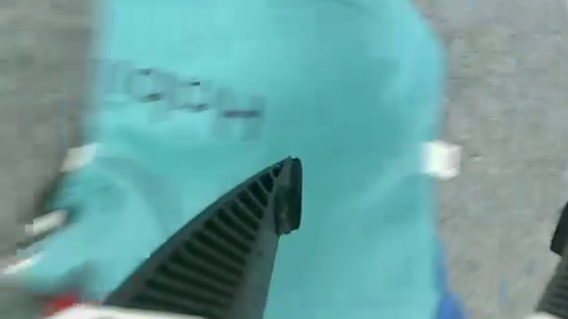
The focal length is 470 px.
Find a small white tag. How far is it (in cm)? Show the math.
Position in the image: (440, 154)
Opposite edges: (441, 141), (441, 178)
Apparent span = 178 − 141 = 37 px
Actual span ≈ 2.4 cm
Depth = focal length × actual span ÷ apparent span = 470 × 2.4 ÷ 37 = 30.5 cm
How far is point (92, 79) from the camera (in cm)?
25.3
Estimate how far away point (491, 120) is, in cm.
33.6
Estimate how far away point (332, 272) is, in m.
0.266
